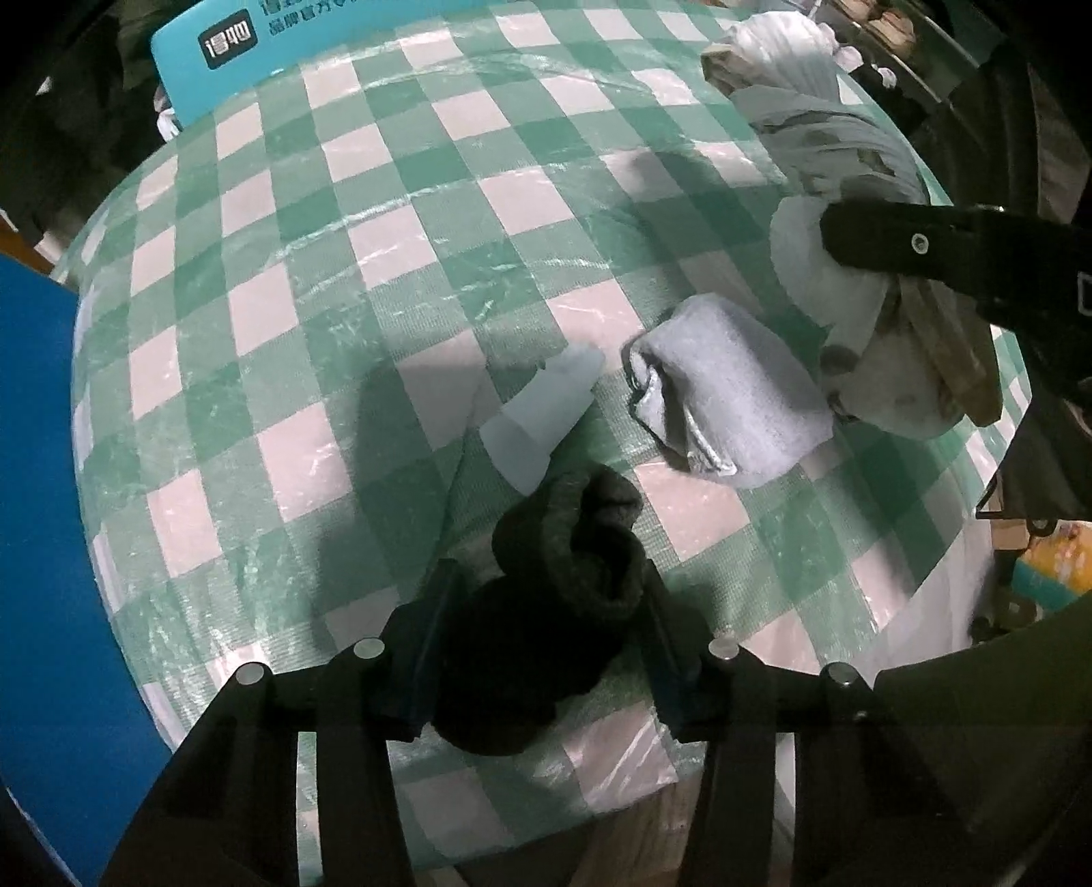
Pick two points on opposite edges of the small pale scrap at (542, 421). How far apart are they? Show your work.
Real size: about 5.4 cm
Edges: (495, 468), (605, 362)
Size in pixels = sqrt((605 - 495)^2 + (468 - 362)^2) = 153 px
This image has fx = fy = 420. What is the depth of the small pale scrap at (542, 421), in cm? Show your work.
Distance from the camera = focal length * real size / size in pixels = 420 * 5.4 / 153 = 14.8 cm
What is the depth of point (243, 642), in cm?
11.5
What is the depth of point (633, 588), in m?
0.092
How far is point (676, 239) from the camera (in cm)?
15.8
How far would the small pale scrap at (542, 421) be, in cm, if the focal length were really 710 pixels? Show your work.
Distance from the camera = focal length * real size / size in pixels = 710 * 5.4 / 153 = 25.1 cm
